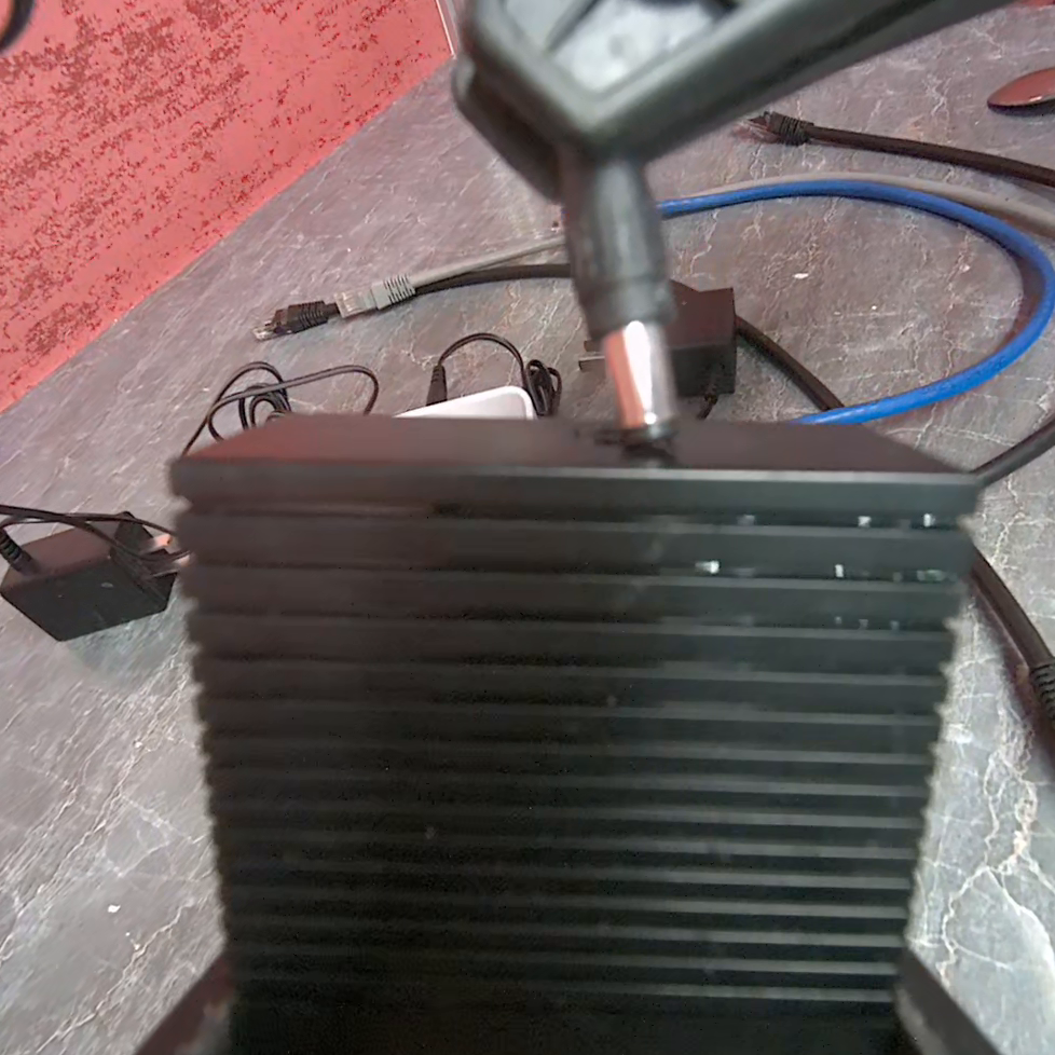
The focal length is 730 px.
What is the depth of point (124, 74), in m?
0.50
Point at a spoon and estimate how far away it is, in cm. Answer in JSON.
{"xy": [1053, 85], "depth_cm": 35.5}
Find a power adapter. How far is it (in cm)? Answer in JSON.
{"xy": [90, 589], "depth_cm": 28.9}
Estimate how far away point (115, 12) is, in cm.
48.7
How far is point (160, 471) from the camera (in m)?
0.37
